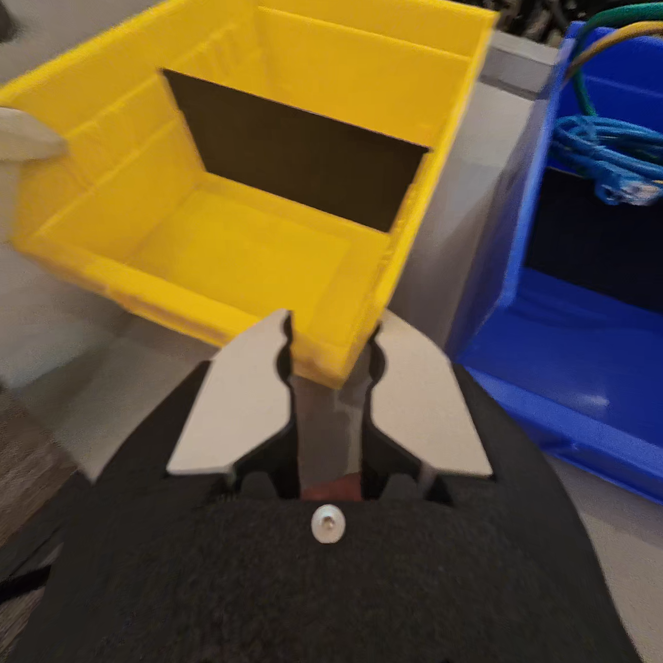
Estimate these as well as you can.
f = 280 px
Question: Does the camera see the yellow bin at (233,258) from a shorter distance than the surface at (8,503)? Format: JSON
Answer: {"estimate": true}

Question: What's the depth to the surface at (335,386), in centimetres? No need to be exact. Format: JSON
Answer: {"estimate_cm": 15}

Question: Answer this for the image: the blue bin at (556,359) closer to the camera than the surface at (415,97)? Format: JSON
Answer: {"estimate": true}

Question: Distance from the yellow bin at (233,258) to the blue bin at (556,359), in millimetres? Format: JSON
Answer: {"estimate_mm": 253}

